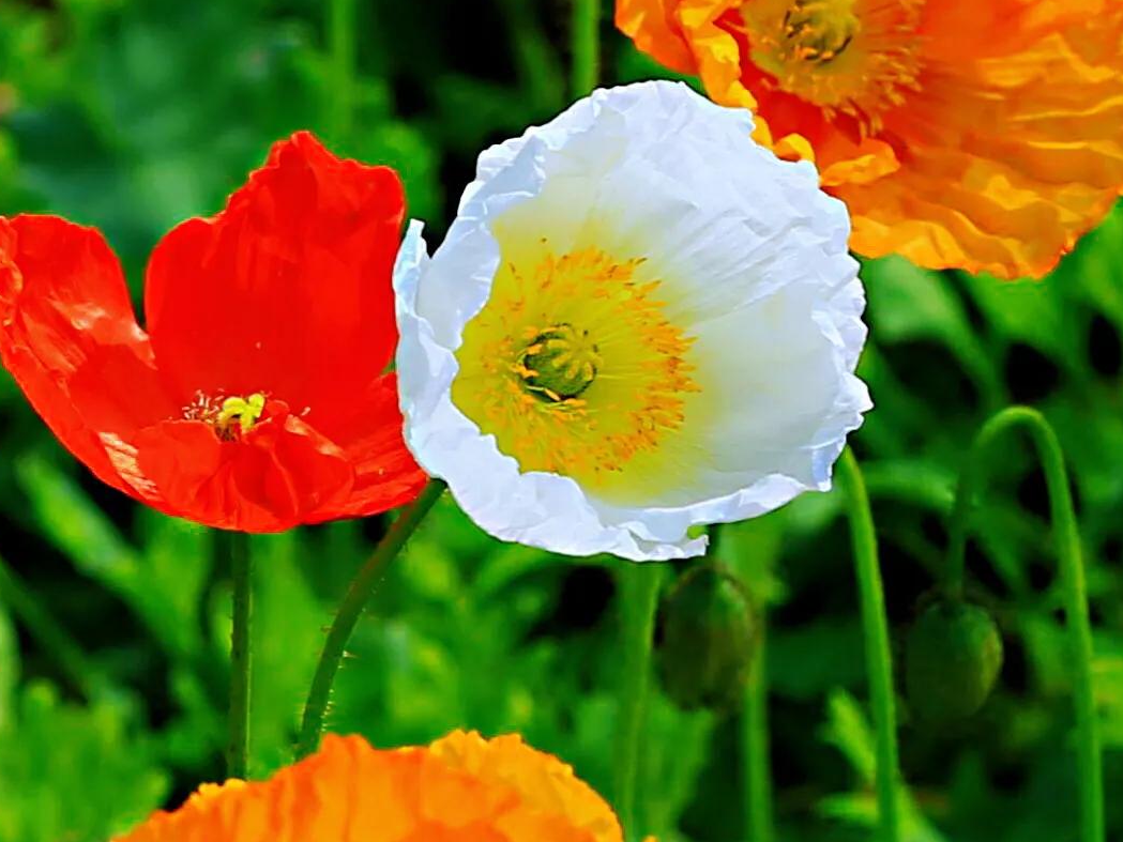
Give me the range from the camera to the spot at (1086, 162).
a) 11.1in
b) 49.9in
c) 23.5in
c
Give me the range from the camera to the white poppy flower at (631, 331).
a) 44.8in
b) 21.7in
b
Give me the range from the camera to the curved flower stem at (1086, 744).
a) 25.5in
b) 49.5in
a
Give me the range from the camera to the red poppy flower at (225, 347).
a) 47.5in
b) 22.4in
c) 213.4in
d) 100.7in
b
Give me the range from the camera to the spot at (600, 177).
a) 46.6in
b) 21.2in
b
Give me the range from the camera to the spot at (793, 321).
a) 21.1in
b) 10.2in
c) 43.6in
a
